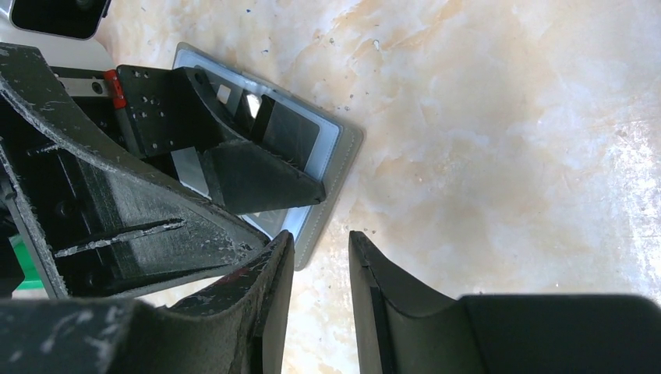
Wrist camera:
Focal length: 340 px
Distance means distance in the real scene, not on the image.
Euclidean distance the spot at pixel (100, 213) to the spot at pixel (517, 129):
18.7 centimetres.
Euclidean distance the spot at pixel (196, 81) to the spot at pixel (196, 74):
0.7 centimetres.
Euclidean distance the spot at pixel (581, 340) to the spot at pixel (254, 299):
6.1 centimetres.
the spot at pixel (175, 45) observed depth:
28.2 centimetres.
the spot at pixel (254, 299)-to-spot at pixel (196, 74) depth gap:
14.3 centimetres.
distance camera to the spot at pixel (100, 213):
13.3 centimetres.
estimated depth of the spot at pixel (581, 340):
3.1 centimetres.
